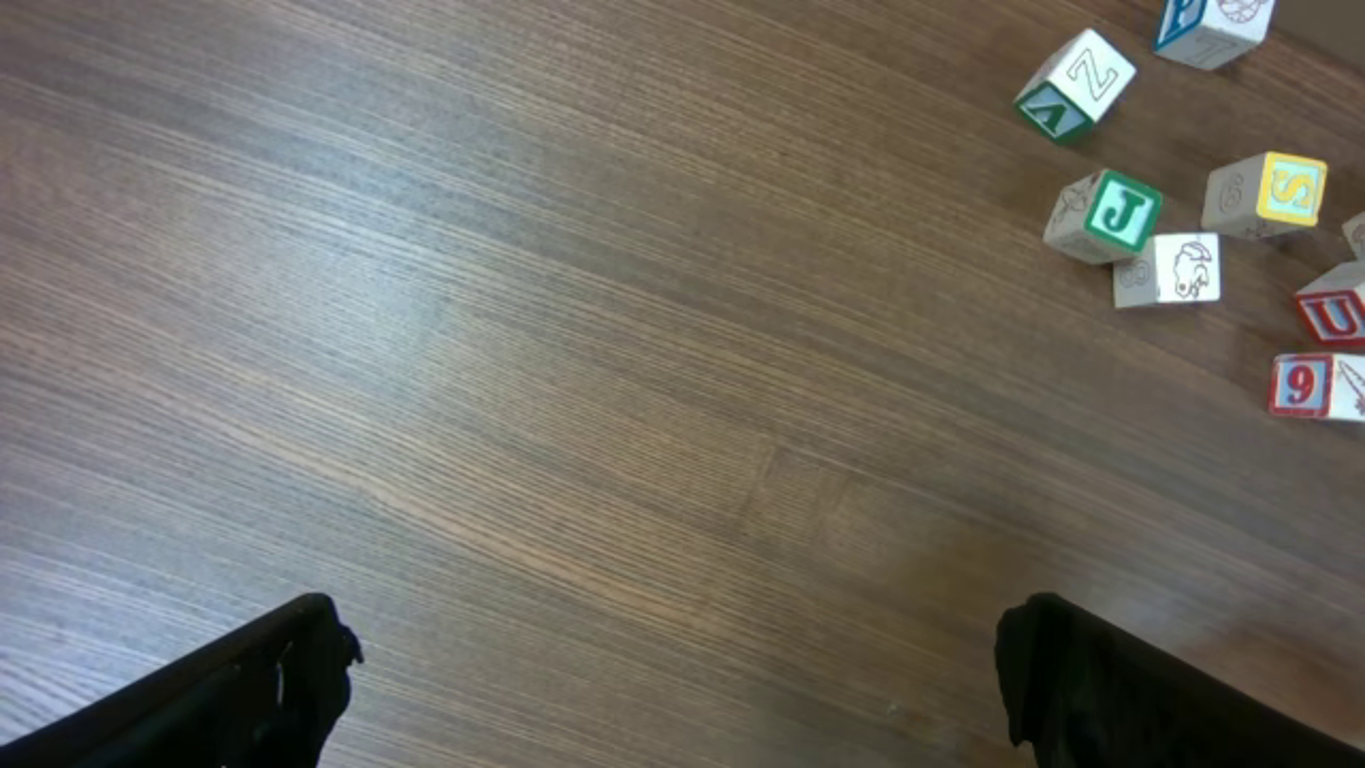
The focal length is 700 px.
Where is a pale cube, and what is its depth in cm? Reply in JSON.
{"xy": [1082, 77], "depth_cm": 30.5}
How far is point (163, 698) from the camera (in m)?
0.065
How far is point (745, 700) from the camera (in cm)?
32.5
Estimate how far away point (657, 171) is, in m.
0.321
